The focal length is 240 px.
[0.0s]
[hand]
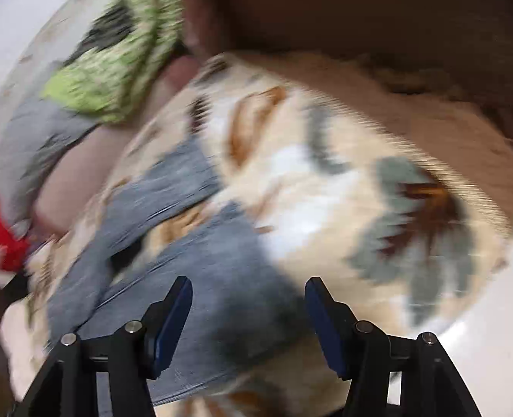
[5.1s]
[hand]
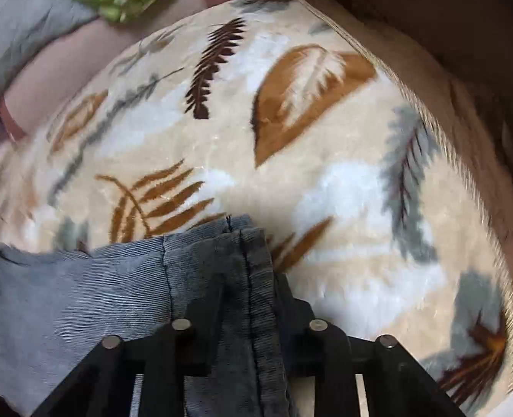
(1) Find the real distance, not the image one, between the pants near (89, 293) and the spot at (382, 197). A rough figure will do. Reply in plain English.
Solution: My estimate is 9 inches.
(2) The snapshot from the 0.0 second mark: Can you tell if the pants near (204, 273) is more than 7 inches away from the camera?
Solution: yes
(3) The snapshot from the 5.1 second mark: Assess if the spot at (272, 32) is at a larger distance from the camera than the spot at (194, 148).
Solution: yes
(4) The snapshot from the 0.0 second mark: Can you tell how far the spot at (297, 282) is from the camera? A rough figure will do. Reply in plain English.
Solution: Depth: 8 inches.
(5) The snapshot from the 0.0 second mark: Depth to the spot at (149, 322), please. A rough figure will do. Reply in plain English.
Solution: Somewhere near 3 inches.
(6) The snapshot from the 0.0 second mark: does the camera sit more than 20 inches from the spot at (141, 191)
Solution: no
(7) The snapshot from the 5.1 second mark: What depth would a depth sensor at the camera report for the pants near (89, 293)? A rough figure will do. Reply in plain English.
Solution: It's about 6 inches away.
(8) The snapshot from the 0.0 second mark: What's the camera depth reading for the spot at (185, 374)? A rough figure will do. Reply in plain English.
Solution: Approximately 8 inches.
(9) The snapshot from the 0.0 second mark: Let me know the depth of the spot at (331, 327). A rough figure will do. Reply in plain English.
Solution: It's 3 inches away.
